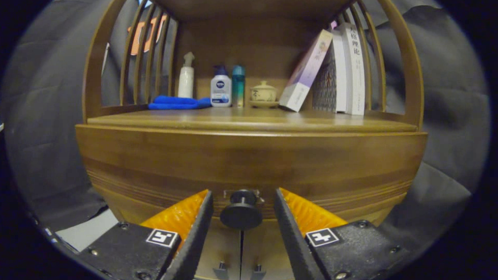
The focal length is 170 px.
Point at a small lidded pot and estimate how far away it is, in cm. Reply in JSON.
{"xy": [263, 91], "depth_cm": 41.8}
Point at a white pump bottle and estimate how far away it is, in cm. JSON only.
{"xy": [185, 77], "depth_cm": 45.5}
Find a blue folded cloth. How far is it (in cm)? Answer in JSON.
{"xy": [179, 103], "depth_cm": 37.5}
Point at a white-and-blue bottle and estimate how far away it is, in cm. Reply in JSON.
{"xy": [221, 87], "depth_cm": 45.8}
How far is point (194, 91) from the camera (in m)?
0.513
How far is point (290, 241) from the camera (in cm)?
7.2
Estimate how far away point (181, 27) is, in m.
0.462
